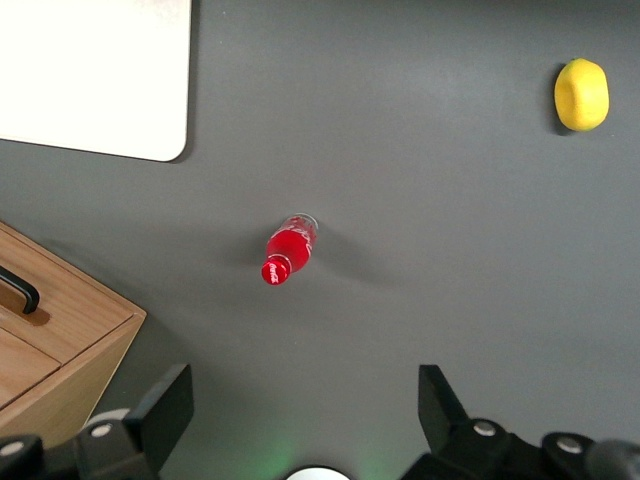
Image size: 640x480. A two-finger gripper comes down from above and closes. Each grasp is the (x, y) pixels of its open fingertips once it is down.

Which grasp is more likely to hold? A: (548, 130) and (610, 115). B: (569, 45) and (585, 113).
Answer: A

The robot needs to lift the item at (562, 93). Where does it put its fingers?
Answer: [[549, 115], [609, 74]]

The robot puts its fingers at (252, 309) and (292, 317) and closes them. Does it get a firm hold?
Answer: No

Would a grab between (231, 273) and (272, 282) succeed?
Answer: No

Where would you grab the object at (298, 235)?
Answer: [[266, 236], [299, 284]]

